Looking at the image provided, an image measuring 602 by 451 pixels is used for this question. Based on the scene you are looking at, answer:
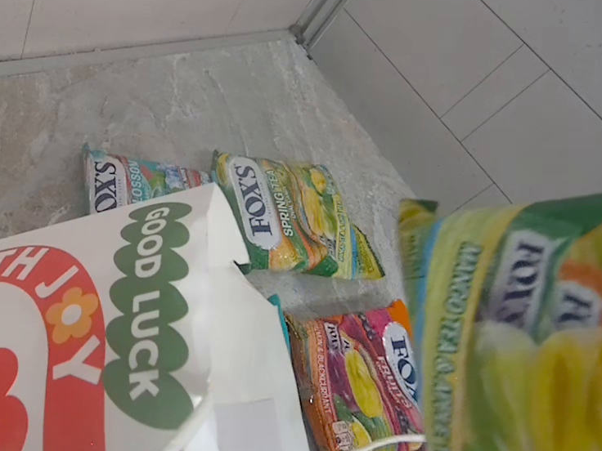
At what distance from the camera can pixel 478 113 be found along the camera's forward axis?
2.715 ft

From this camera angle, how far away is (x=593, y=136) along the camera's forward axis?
757 millimetres

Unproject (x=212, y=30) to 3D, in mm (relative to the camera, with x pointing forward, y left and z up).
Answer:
(748, 119, 250)

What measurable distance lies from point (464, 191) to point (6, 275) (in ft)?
2.578

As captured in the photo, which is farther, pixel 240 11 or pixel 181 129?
pixel 240 11

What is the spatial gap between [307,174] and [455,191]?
27.1cm

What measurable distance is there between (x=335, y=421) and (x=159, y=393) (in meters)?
0.443

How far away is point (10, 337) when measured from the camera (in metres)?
0.122

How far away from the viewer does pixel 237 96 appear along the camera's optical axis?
69.1 centimetres

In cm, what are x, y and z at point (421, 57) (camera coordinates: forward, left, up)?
(85.0, -15.2, 21.9)

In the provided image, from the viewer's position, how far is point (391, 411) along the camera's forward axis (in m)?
0.574

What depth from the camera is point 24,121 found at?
0.483m

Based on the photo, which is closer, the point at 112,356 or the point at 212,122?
the point at 112,356

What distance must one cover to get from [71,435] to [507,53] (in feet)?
2.531

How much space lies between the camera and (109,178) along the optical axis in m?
0.503

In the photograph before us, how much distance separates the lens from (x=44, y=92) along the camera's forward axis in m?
0.515

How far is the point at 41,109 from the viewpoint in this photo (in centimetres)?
50.2

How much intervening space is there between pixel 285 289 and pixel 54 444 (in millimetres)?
471

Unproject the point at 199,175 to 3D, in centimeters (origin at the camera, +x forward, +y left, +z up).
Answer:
(58.2, 10.7, 4.8)

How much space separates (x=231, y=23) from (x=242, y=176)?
0.857 feet

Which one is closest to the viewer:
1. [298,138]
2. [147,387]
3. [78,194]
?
[147,387]

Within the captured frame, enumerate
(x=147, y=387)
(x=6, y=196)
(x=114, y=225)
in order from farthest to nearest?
1. (x=6, y=196)
2. (x=114, y=225)
3. (x=147, y=387)

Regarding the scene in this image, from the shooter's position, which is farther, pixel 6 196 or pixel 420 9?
pixel 420 9
